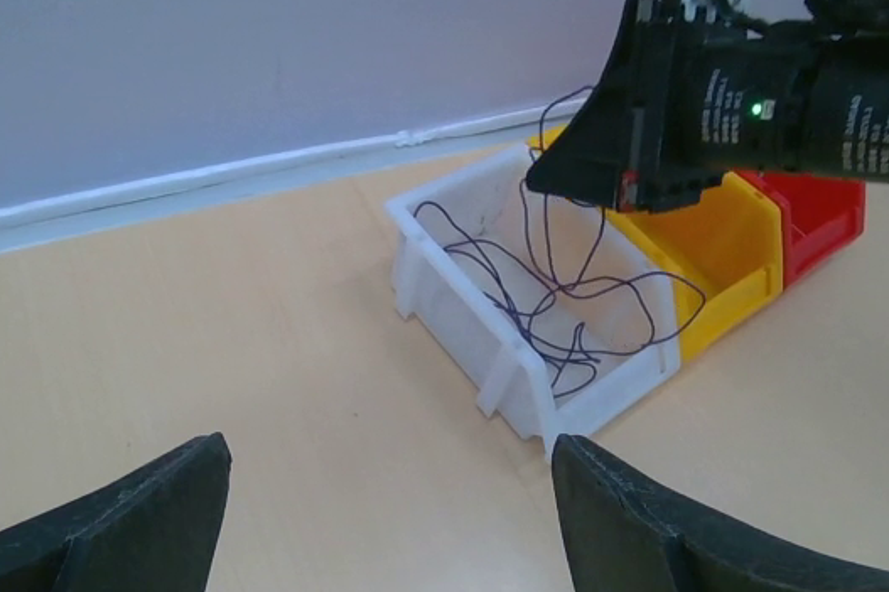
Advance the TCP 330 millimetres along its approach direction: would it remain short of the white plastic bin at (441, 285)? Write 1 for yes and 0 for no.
0
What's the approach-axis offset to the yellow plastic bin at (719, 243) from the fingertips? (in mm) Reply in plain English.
303 millimetres ahead.
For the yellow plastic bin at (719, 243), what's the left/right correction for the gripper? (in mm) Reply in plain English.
235 millimetres to the right or so.
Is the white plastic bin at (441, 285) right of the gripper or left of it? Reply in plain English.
Right.
